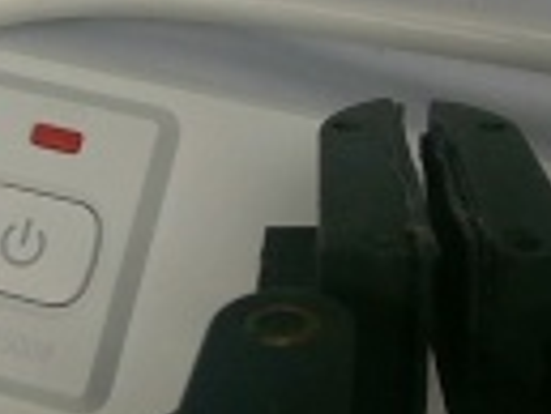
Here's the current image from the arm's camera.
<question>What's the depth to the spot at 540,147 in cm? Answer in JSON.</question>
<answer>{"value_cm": 13.7}</answer>
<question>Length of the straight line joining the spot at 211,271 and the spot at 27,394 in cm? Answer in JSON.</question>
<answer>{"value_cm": 2.7}</answer>
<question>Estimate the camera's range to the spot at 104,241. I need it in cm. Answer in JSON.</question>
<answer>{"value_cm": 11.7}</answer>
